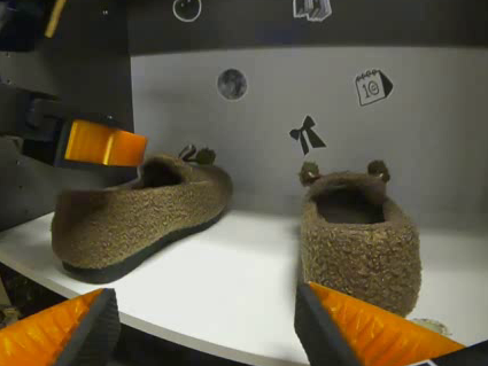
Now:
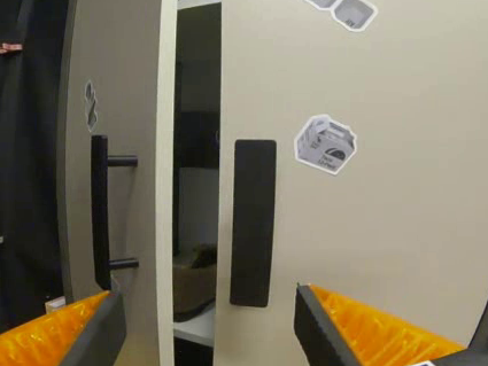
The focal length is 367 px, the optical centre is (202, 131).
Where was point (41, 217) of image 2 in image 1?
out of view
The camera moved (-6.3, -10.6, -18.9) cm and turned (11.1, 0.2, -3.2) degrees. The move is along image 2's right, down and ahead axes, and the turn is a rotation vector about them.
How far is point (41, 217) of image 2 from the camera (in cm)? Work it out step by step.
Same point in image 1: out of view, so can't triangulate
Estimated depth ≈ 104.1 cm
